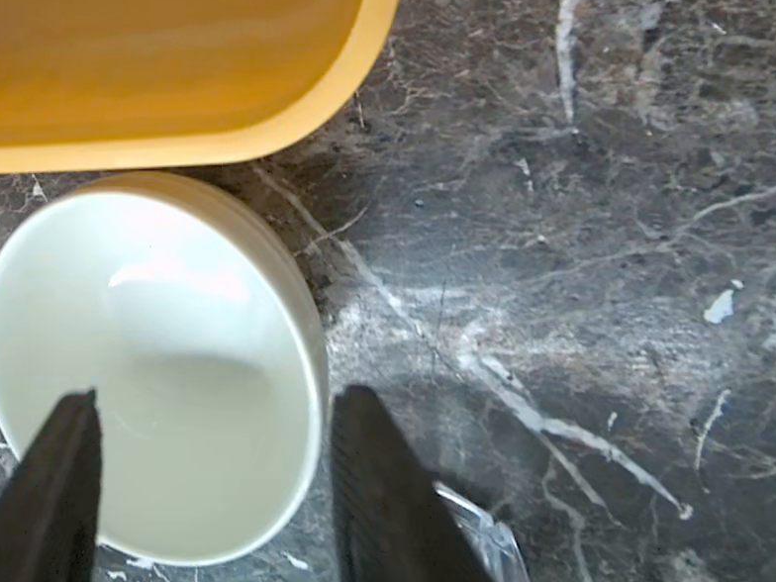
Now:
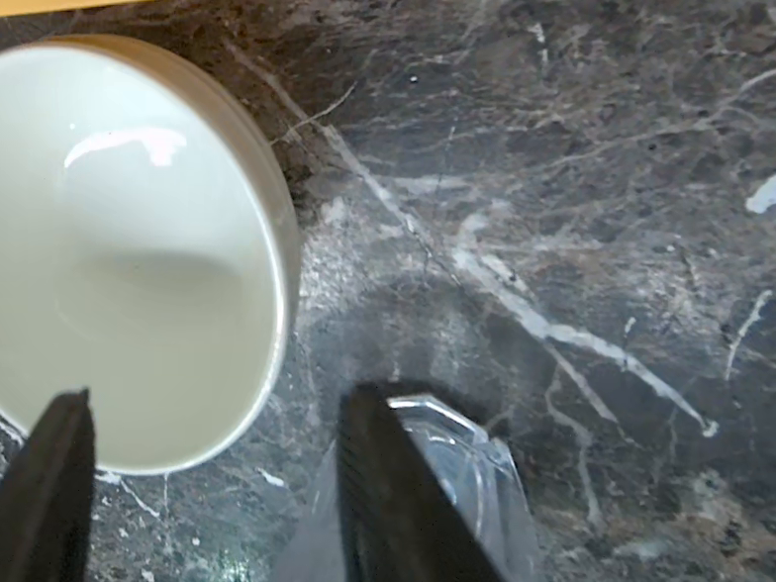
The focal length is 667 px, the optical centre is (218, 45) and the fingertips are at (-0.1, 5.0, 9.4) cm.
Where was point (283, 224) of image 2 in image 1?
[312, 332]
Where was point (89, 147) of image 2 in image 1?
[135, 264]
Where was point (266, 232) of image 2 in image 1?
[297, 341]
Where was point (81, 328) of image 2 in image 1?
[125, 426]
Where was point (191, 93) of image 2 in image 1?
[226, 224]
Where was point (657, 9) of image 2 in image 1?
[622, 150]
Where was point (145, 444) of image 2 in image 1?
[183, 536]
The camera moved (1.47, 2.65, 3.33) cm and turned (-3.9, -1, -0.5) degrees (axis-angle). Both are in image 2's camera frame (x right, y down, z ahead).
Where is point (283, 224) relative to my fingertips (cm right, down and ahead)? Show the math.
In image 1: (312, 332)
Lens distortion: small, but non-square pixels can throw off triangulation
Depth by eye ~ 15.9 cm
Right of the camera ~ 1.6 cm
Down from the camera ~ 4.0 cm
From the fingertips = (right, down, depth) - fingertips = (1.6, 4.0, 15.9) - (-0.1, 5.0, 9.4) = (1.7, -1.0, 6.5) cm
If I closed now, would that point be between the fingertips? no
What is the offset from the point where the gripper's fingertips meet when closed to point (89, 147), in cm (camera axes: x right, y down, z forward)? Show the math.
In image 1: (135, 264)
Lens distortion: small, but non-square pixels can throw off triangulation
Depth by eye ~ 22.8 cm
Right of the camera ~ -4.4 cm
Down from the camera ~ 3.3 cm
From the fingertips = (right, down, depth) - fingertips = (-4.4, 3.3, 22.8) - (-0.1, 5.0, 9.4) = (-4.3, -1.7, 13.4) cm
If I closed now, would that point be between the fingertips? no
